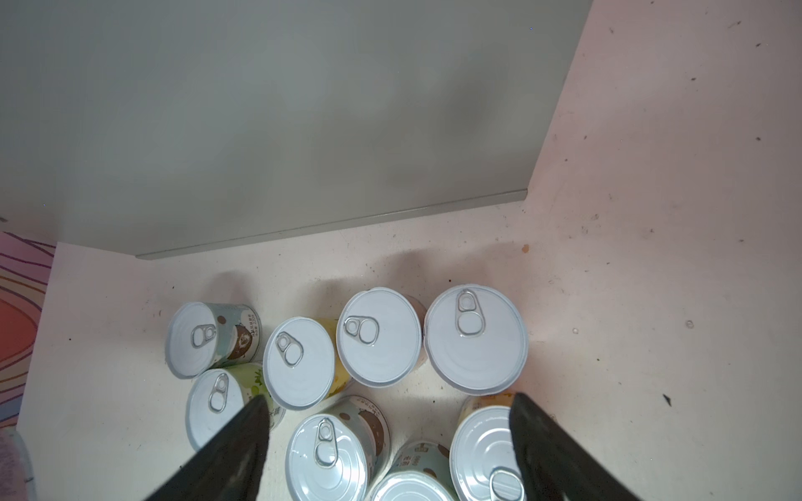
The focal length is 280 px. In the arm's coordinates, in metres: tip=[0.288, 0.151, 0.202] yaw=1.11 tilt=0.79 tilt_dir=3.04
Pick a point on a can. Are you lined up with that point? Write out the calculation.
Can: pixel (213, 332)
Spot straight below the gripper: (438, 366)
Offset right in the picture: about -0.229 m
Offset up in the picture: about 0.023 m
Picture right, in the arm's axes = (cos(yaw), sin(yaw)) = (cos(1.11), sin(1.11)) = (0.445, 0.896)
Picture up, in the arm's axes = (-sin(yaw), cos(yaw)) = (-0.896, 0.445)
Move = offset right * picture right + offset up * picture up = -0.229 * (0.445, 0.896) + 0.023 * (-0.896, 0.445) = (-0.123, -0.195) m
New position = tip + move = (0.288, 0.151) + (-0.123, -0.195) = (0.165, -0.044) m
Length of the move = sqrt((-0.123)^2 + (-0.195)^2) = 0.231 m
Lined up (within 0.02 m)? 0.231 >= 0.02, so no
